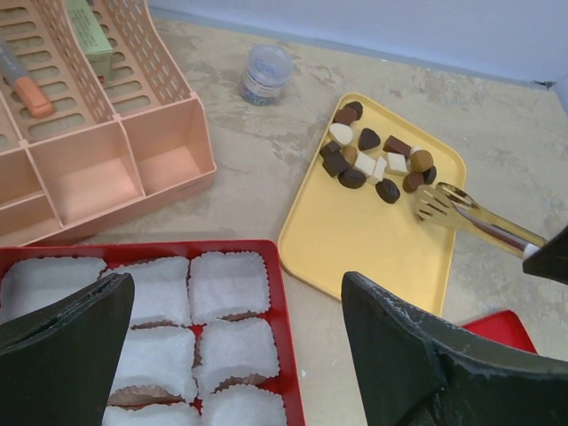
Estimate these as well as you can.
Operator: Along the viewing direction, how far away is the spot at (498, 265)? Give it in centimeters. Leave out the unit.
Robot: 55.4
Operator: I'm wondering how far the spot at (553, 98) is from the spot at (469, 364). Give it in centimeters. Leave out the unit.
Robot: 91.3
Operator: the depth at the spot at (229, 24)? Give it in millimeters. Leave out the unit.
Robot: 563
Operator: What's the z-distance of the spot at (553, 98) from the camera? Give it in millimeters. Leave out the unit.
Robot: 788
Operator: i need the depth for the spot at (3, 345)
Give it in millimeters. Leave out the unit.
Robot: 73
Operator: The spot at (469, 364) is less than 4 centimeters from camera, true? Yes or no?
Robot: No
